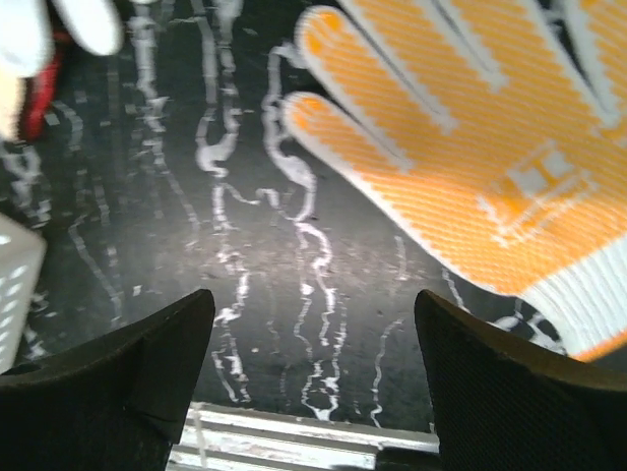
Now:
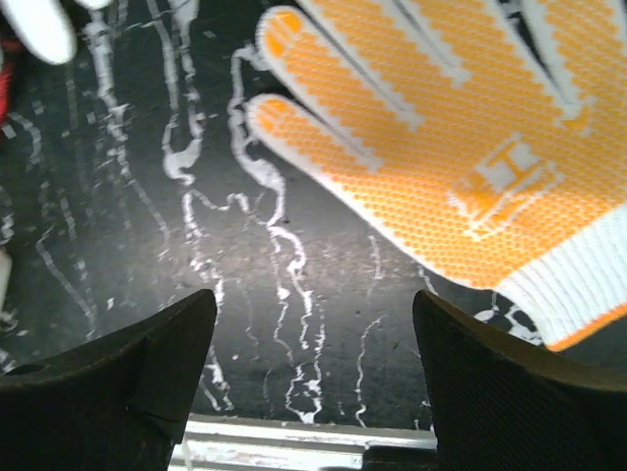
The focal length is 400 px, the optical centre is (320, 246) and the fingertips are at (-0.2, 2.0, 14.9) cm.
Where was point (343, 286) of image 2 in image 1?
[367, 285]
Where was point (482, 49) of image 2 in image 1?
[521, 55]
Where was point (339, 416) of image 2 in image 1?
[355, 415]
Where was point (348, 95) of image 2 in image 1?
[383, 95]
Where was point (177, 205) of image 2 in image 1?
[208, 198]
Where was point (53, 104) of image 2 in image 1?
[95, 94]
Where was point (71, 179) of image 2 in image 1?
[107, 167]
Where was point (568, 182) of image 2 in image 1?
[602, 192]
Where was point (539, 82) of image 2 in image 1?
[577, 90]
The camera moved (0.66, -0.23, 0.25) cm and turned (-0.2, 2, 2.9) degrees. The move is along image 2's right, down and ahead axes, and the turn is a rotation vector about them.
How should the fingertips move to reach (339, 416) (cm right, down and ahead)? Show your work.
In image 1: (355, 415)
Lens distortion: small
Corrected for the turn = (355, 415) rotated by (0.2, -2, -2.9) degrees = (349, 411)
Parallax in x = 349 - 339 = 10 px
Pixels from centre = 349 - 320 = 29 px
Depth = (focal length * move right - pixels from centre * move ahead) / parallax = (400 * 0.66 - 29 * 0.25) / 10 = (264 - 7.25) / 10 = 256.75 / 10 = 25.7 cm
Right of the camera = (x - centre x) * depth / focal length = (339 - 320) * 25.7 / 400 = 1.2 cm
Down from the camera = (y - centre y) * depth / focal length = (416 - 246) * 25.7 / 400 = 10.9 cm
From the fingertips = (right, down, depth) - fingertips = (1.2, 10.9, 25.7) - (-0.2, 2.0, 14.9) = (1.4, 8.9, 10.8) cm
Between the fingers? no
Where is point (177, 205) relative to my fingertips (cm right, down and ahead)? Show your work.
In image 1: (208, 198)
Lens distortion: small
Corrected for the turn = (208, 198) rotated by (0.2, -2, -2.9) degrees = (190, 202)
Parallax in x = 190 - 177 = 13 px
Pixels from centre = 190 - 320 = -130 px
Depth = (focal length * move right - pixels from centre * move ahead) / parallax = (400 * 0.66 - (-130) * 0.25) / 13 = (264 - (-32.5)) / 13 = 296.5 / 13 = 22.8 cm
Right of the camera = (x - centre x) * depth / focal length = (177 - 320) * 22.8 / 400 = -8.2 cm
Down from the camera = (y - centre y) * depth / focal length = (205 - 246) * 22.8 / 400 = -2.3 cm
From the fingertips = (right, down, depth) - fingertips = (-8.2, -2.3, 22.8) - (-0.2, 2.0, 14.9) = (-8.0, -4.3, 7.9) cm
Between the fingers? no
